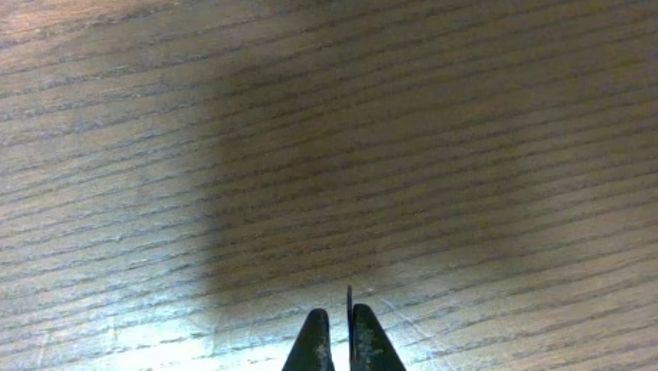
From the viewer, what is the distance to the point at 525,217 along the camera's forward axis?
0.395 feet

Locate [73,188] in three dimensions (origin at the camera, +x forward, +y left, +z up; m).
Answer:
(0.114, 0.063, -0.001)

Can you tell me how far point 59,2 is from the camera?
0.365 ft

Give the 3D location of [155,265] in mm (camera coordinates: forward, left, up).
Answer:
(116, 43, -20)

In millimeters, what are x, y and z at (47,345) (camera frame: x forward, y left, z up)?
(116, 70, -40)

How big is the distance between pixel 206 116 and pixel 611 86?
10.4cm

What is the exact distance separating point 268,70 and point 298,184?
0.029m

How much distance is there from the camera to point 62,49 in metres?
0.112

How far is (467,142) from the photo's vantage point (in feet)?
0.389

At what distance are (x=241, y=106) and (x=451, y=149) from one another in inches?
2.13

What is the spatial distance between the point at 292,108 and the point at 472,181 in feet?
0.163

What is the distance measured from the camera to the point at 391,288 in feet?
0.393

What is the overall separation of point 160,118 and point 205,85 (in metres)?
0.014

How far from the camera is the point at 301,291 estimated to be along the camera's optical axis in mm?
118

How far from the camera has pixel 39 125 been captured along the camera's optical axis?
0.113 metres

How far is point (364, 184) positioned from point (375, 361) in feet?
0.179

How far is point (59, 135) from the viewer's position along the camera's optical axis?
113 millimetres

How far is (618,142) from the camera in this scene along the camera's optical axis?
0.395 feet
